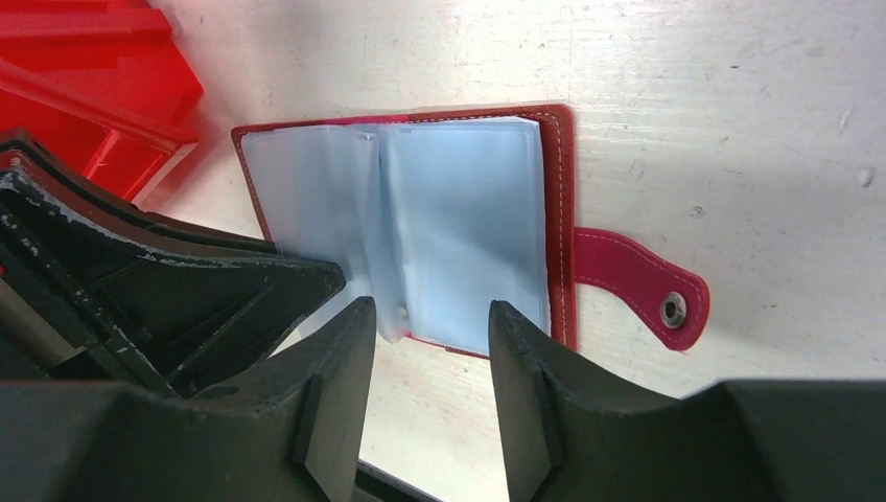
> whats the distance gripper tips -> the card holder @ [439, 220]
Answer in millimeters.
40
